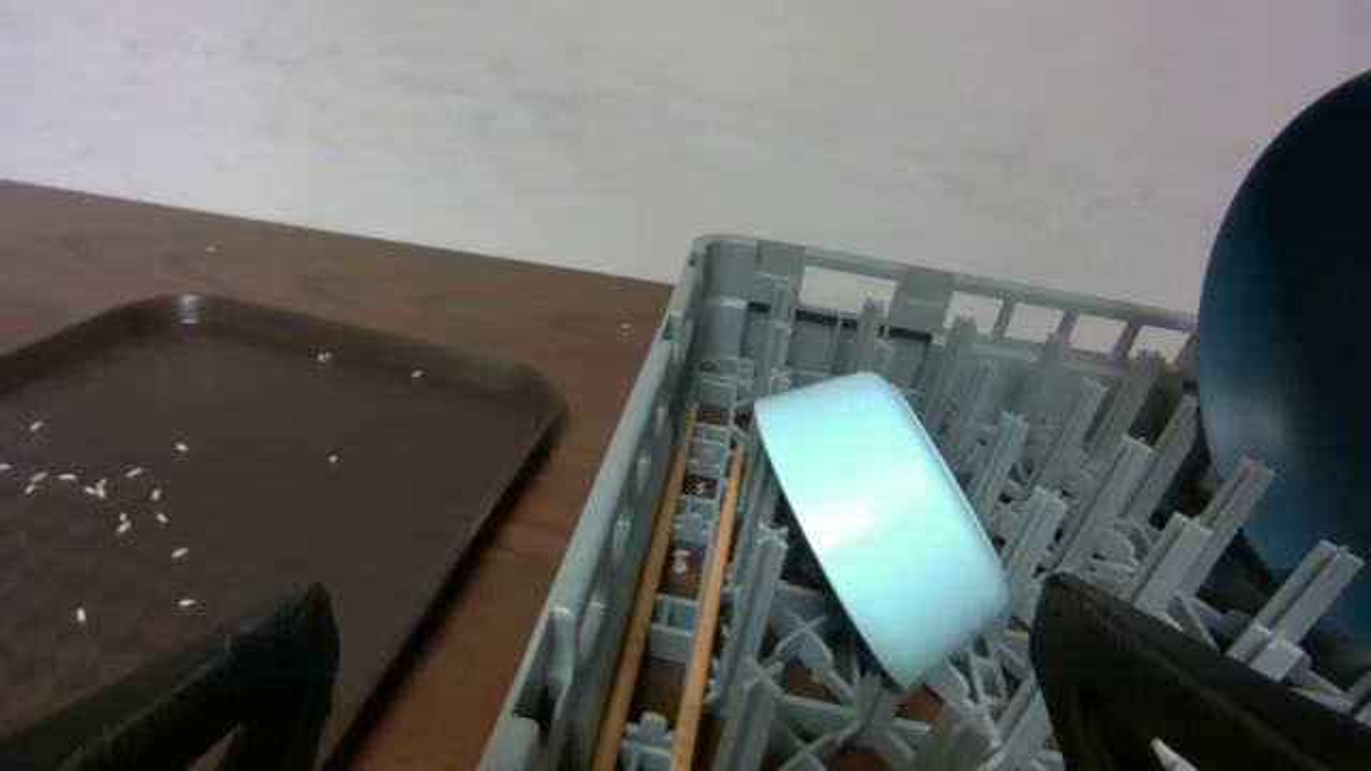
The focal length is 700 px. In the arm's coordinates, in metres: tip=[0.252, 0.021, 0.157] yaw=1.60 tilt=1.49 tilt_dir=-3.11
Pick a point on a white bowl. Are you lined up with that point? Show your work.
White bowl: pixel (896, 538)
Where the gripper would land if lowered vertically: below the image
Gap right in the image ≈ 0.073 m
Gap up in the image ≈ 0.099 m
Image right, in the arm's axes = (cos(yaw), sin(yaw)) = (cos(1.60), sin(1.60)) = (-0.029, 1.000)
Image up, in the arm's axes = (-sin(yaw), cos(yaw)) = (-1.000, -0.029)
Move = gap right × image right + gap up × image up = 0.073 × (-0.029, 1.000) + 0.099 × (-1.000, -0.029) = (-0.101, 0.070) m
Goal = tip + move = (0.252, 0.021) + (-0.101, 0.070) = (0.151, 0.091) m
Distance to move = √((-0.101)² + 0.070²) = 0.123 m
Lined up (within 0.02 m)? 0.123 ≥ 0.02, so no
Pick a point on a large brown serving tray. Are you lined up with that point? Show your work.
Large brown serving tray: pixel (198, 373)
Where the gripper would land if lowered vertically: below the image
Gap right in the image ≈ -0.278 m
Gap up in the image ≈ 0.293 m
Image right, in the arm's axes = (cos(yaw), sin(yaw)) = (cos(1.60), sin(1.60)) = (-0.029, 1.000)
Image up, in the arm's axes = (-sin(yaw), cos(yaw)) = (-1.000, -0.029)
Move = gap right × image right + gap up × image up = -0.278 × (-0.029, 1.000) + 0.293 × (-1.000, -0.029) = (-0.285, -0.286) m
Goal = tip + move = (0.252, 0.021) + (-0.285, -0.286) = (-0.033, -0.265) m
Distance to move = √((-0.285)² + (-0.286)²) = 0.404 m
Lined up (within 0.02 m)? 0.404 ≥ 0.02, so no
